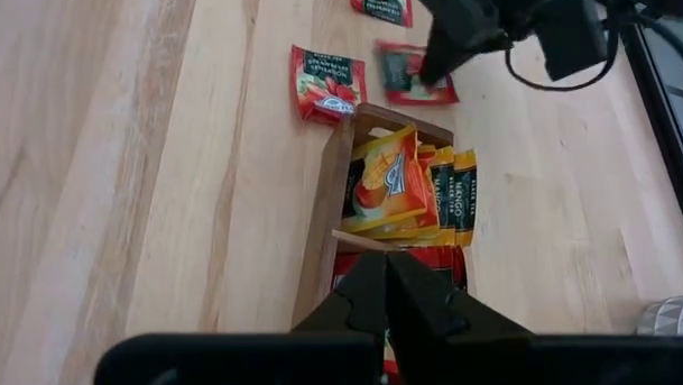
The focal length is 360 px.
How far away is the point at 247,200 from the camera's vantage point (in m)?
0.243

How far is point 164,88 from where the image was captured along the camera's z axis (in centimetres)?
25.1

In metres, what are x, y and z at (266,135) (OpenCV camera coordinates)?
(-0.054, -0.041, 0.265)

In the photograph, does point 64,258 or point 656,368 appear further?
point 64,258

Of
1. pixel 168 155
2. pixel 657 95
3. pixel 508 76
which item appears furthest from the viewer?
pixel 657 95

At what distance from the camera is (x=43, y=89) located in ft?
0.737

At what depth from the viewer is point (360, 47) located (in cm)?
32.6

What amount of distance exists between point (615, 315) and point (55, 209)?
43.3 centimetres

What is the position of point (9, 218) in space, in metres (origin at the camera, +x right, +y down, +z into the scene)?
(-0.178, 0.014, 0.196)

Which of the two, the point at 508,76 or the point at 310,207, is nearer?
the point at 310,207

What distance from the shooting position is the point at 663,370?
0.116 feet

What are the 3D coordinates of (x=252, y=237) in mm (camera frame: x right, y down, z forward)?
(-57, 29, 236)

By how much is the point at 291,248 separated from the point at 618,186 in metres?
0.364

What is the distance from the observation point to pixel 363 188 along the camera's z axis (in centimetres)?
23.2

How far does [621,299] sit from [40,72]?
48.9 centimetres

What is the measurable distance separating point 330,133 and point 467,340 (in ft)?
0.788

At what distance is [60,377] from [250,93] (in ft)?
0.662

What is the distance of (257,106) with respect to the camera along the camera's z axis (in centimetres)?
27.0

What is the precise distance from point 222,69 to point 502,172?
255 millimetres

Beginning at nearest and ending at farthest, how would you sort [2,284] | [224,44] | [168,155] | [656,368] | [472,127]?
[656,368]
[2,284]
[168,155]
[224,44]
[472,127]

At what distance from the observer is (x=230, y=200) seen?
23.9 cm

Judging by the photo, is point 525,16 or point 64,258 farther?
point 525,16

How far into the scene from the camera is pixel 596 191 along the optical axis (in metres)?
0.368
